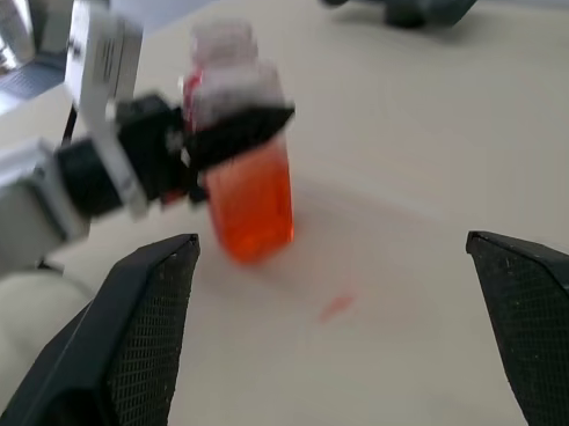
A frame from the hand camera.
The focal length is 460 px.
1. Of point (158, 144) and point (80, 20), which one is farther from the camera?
Point (158, 144).
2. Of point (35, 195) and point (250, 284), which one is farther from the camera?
Point (250, 284).
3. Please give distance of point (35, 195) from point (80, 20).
8.8 cm.
